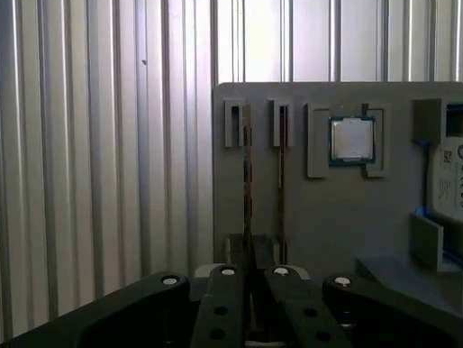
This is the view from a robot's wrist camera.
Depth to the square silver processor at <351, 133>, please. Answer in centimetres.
It's 27.4 cm away.
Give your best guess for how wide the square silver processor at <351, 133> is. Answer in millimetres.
Around 34 mm, I'd say.
